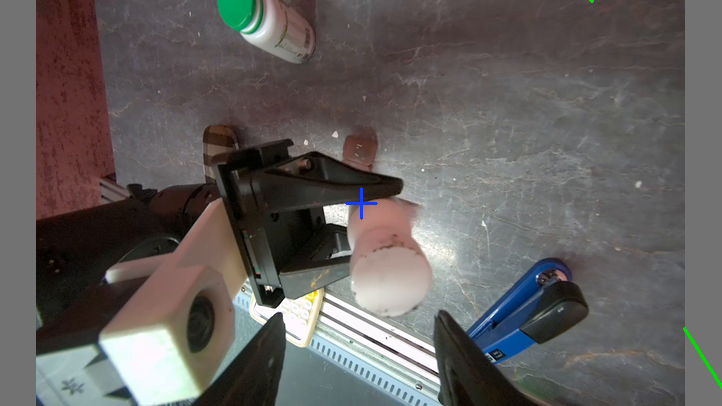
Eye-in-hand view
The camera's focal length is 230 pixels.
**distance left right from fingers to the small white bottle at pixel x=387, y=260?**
12 mm to the right

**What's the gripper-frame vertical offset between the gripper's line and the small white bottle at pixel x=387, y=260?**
31 mm up

